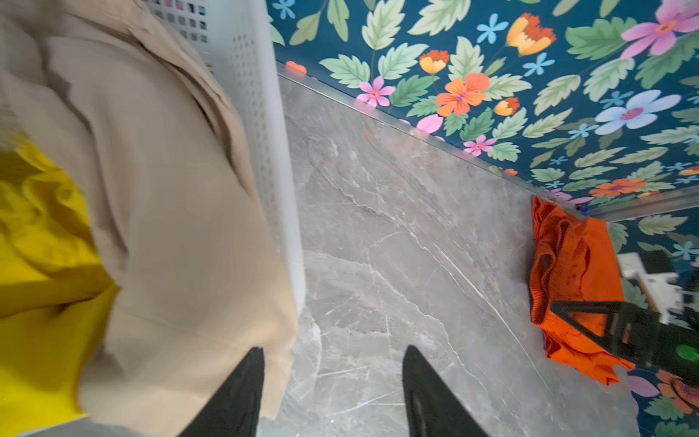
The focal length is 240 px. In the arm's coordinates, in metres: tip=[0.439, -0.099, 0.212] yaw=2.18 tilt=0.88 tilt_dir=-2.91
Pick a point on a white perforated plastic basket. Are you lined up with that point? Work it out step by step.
White perforated plastic basket: pixel (224, 28)
Spot straight below the gripper: (287, 342)
Gap right in the picture ≈ -0.072 m
Gap up in the picture ≈ 0.283 m
Picture right, in the arm's axes = (cos(yaw), sin(yaw)) = (cos(2.18), sin(2.18)) = (-0.572, 0.820)
Picture up, in the arm's axes = (-sin(yaw), cos(yaw)) = (-0.820, -0.572)
Move = gap right × picture right + gap up × picture up = -0.072 × (-0.572, 0.820) + 0.283 × (-0.820, -0.572) = (-0.191, -0.221) m
Goal = tip + move = (0.439, -0.099) + (-0.191, -0.221) = (0.248, -0.320) m
Distance to move = √((-0.191)² + (-0.221)²) = 0.292 m
Lined up (within 0.02 m)? 0.292 ≥ 0.02, so no
